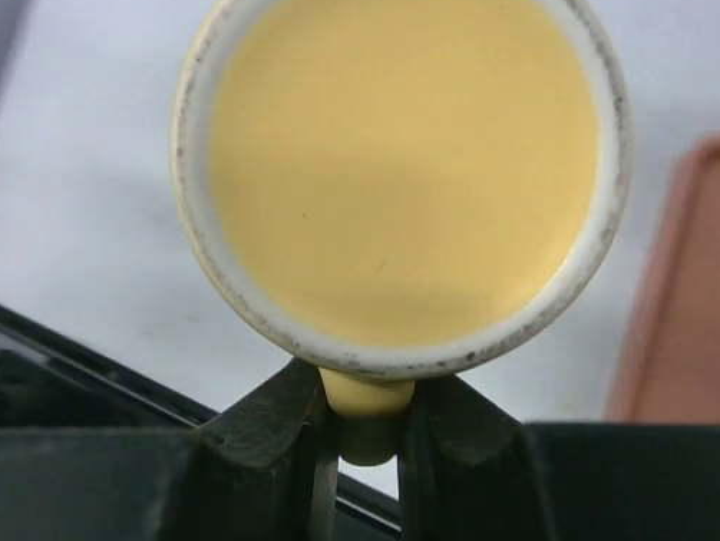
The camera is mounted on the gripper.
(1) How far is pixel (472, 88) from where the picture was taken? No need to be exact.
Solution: ~3 in
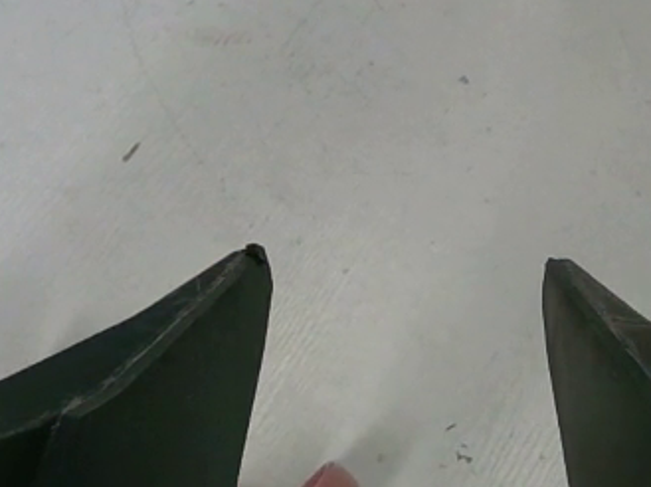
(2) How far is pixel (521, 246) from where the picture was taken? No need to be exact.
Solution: ~16 in
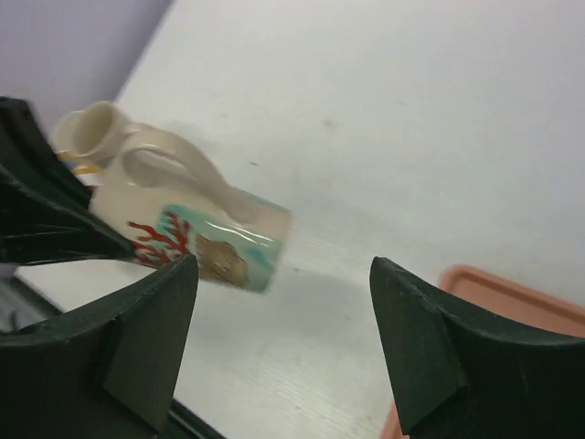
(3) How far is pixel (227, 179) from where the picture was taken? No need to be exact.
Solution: ~22 in
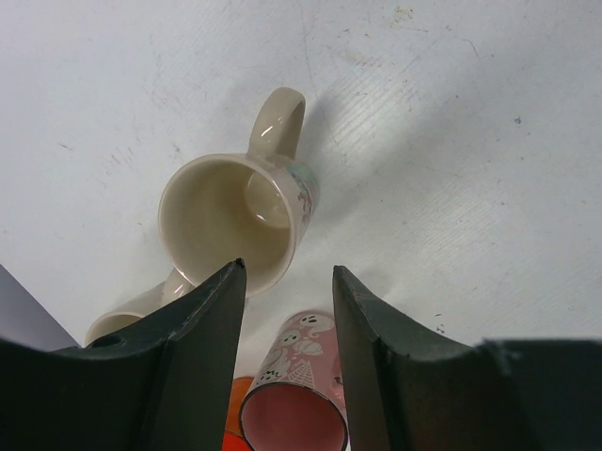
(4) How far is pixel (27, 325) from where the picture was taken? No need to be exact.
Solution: ~19 in
